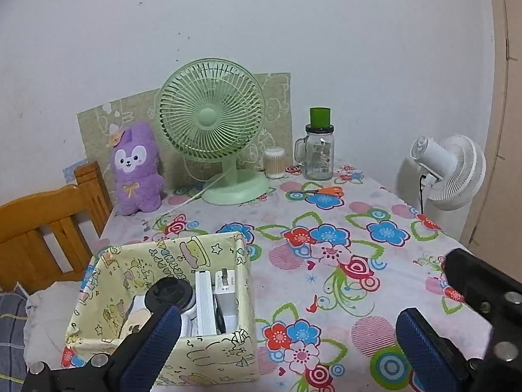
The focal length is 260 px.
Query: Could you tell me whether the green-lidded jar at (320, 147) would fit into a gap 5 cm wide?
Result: No
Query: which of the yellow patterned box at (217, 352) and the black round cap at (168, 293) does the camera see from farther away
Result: The black round cap
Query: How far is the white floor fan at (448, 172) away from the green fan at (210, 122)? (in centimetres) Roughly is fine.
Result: 76 cm
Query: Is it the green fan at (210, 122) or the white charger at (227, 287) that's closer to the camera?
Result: The white charger
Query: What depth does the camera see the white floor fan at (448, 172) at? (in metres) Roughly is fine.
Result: 0.74 m
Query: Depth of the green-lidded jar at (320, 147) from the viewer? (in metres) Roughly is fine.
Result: 0.62 m
